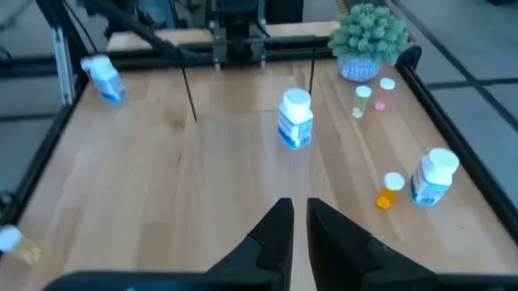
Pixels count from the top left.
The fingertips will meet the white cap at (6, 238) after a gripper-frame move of 33.1 cm left, 15.7 cm down and 20.7 cm forward.
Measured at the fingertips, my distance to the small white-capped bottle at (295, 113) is 32.4 cm.
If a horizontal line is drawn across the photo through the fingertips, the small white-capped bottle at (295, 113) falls above it.
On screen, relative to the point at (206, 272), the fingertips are higher.
